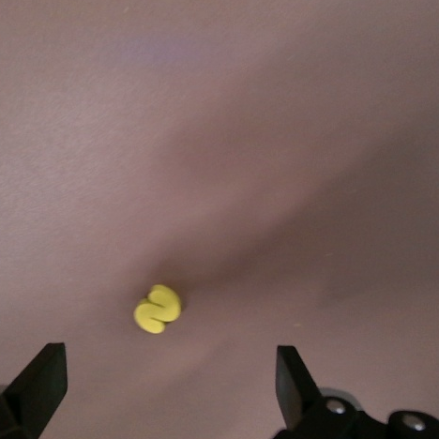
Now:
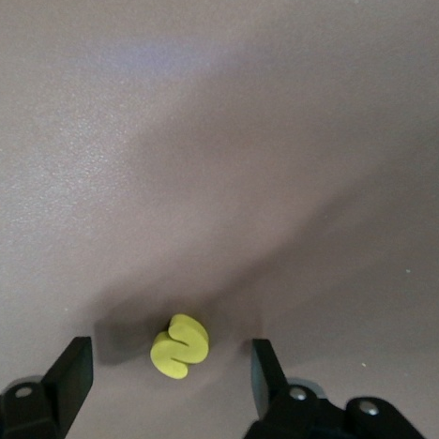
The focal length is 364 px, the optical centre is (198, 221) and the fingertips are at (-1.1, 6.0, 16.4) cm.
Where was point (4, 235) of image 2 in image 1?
[20, 222]
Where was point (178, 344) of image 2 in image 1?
[156, 306]
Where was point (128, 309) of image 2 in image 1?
[117, 280]
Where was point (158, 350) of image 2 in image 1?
[139, 311]
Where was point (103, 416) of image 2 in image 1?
[96, 365]
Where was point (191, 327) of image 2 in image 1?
[167, 294]
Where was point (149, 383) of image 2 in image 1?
[132, 337]
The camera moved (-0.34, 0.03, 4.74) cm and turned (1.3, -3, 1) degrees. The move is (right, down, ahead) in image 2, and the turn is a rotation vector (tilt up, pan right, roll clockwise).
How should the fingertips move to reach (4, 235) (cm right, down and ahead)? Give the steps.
Match in image 1: (20, 222)
Lens distortion: small
With the camera's turn undone = (20, 222) rotated by (-1.3, 3, -1) degrees = (43, 233)
Parallax in x = 43 − 4 = 39 px
Pixels from centre = 43 − 198 = -155 px
Depth = (focal length × move right − pixels from centre × move ahead) / parallax = (364 × (-0.34) − (-155) × 4.74) / 39 = (-123.76 − (-734.7)) / 39 = 610.94 / 39 = 15.7 cm
Right of the camera = (x − centre x) × depth / focal length = (4 − 198) × 15.7 / 364 = -8.4 cm
Down from the camera = (y − centre y) × depth / focal length = (235 − 221) × 15.7 / 364 = 0.6 cm
Offset = (right, down, depth) − fingertips = (-8.4, 0.6, 15.7) − (-1.1, 6.0, 16.4) = (-7.3, -5.4, -0.7) cm
If I closed now, would that point be between the fingertips? no
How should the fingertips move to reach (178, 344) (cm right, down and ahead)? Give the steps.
Match in image 1: (156, 306)
Lens distortion: small
With the camera's turn undone = (156, 306) rotated by (-1.3, 3, -1) degrees = (177, 315)
Parallax in y = 315 − 344 = -29 px
Pixels from centre = 315 − 221 = 94 px
Depth = (focal length × move down − pixels from centre × move ahead) / parallax = (364 × 0.03 − 94 × 4.74) / (-29) = (10.92 − 445.56) / (-29) = -434.64 / (-29) = 15.0 cm
Right of the camera = (x − centre x) × depth / focal length = (178 − 198) × 15.0 / 364 = -0.8 cm
Down from the camera = (y − centre y) × depth / focal length = (344 − 221) × 15.0 / 364 = 5.1 cm
Offset = (right, down, depth) − fingertips = (-0.8, 5.1, 15.0) − (-1.1, 6.0, 16.4) = (0.3, -0.9, -1.4) cm
If I closed now, would that point be between the fingertips? maybe
